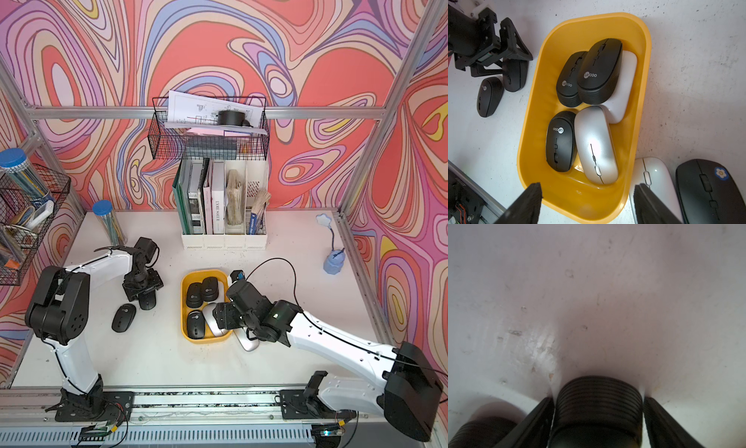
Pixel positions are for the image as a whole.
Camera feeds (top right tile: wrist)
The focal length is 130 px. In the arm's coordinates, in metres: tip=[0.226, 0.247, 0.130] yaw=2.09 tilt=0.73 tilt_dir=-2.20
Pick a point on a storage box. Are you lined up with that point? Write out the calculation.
Storage box: at (532, 113)
Spot straight below the gripper: (615, 169)
Error right in the image ~ -0.127 m
Error up in the image ~ 0.077 m
Image right, in the arm's axes = (cos(yaw), sin(yaw)) = (cos(2.09), sin(2.09)) = (-0.496, 0.868)
Image up, in the arm's axes = (-sin(yaw), cos(yaw)) = (-0.868, -0.496)
Move = error right * image right + error up * image up = -0.127 * (-0.496, 0.868) + 0.077 * (-0.868, -0.496) = (-0.004, -0.148) m
Goal = tip + move = (0.226, 0.247) + (-0.004, -0.148) = (0.222, 0.099) m
Length of the move = sqrt((-0.004)**2 + (-0.148)**2) = 0.148 m
Lined up (within 0.02 m)? 0.148 >= 0.02, so no
